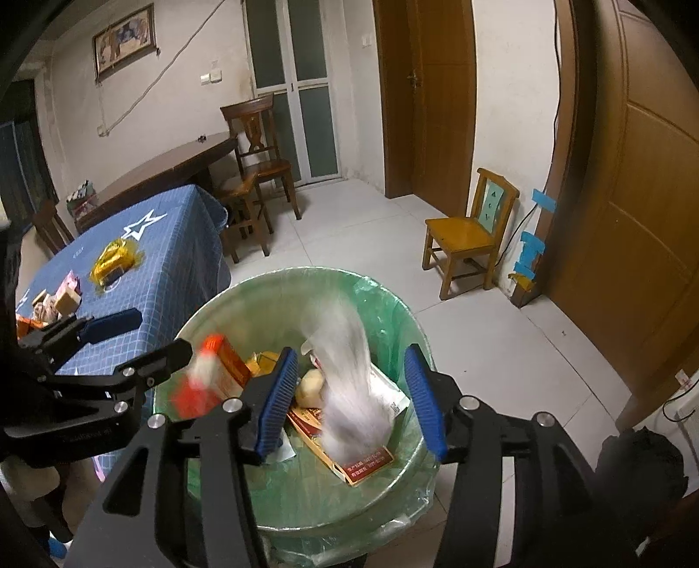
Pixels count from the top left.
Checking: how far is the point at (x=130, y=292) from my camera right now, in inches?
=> 10.4 in.
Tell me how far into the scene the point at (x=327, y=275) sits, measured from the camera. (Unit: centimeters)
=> I'd say 26.0 cm.
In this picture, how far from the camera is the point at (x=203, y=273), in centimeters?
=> Looks like 44.7 cm.
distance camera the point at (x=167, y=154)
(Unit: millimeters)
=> About 1284 mm from the camera.
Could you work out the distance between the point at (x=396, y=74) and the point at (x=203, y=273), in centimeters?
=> Looks like 174.9 cm.
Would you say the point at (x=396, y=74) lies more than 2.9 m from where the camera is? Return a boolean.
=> False
